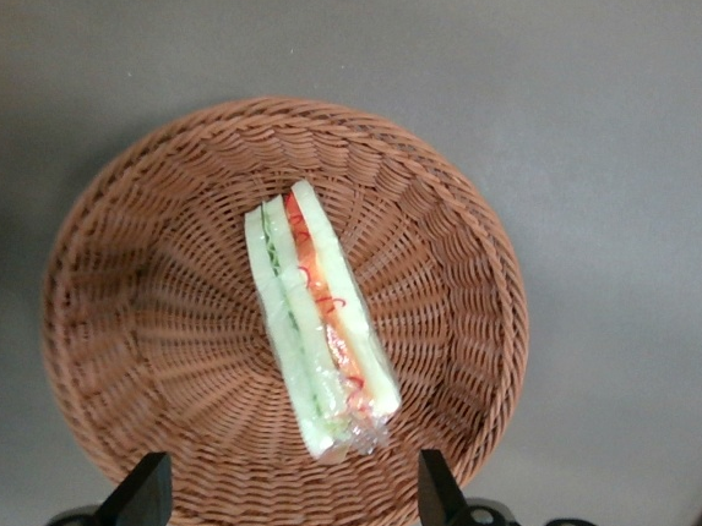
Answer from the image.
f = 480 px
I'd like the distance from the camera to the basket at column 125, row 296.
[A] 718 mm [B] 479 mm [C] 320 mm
C
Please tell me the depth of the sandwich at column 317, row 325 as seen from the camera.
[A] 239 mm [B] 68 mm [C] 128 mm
A
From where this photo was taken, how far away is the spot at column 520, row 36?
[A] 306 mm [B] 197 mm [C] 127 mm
A
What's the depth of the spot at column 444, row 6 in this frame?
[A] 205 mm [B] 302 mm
B
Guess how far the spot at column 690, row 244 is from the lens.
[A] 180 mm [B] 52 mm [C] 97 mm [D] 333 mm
D
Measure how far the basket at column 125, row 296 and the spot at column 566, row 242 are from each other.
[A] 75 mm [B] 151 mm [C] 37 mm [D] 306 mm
D
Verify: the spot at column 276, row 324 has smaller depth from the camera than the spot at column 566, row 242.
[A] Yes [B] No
A
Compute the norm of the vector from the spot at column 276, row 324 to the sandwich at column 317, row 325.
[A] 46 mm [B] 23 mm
B
